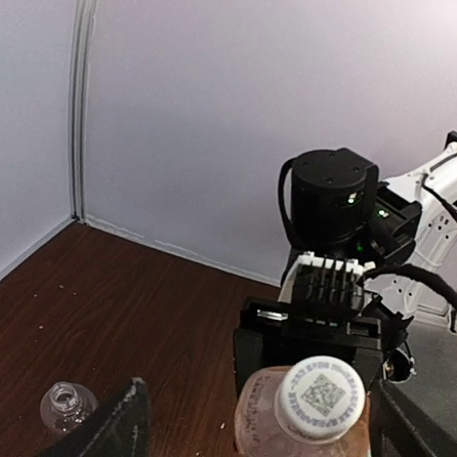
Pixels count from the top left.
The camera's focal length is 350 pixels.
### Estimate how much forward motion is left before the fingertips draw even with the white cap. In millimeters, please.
8 millimetres.

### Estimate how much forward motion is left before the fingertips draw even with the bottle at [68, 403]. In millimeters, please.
111 millimetres.

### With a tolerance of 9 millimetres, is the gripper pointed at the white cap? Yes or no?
No.

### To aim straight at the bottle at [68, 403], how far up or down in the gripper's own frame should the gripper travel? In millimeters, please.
Down by 189 millimetres.

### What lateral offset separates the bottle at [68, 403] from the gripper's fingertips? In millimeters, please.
Left by 187 millimetres.

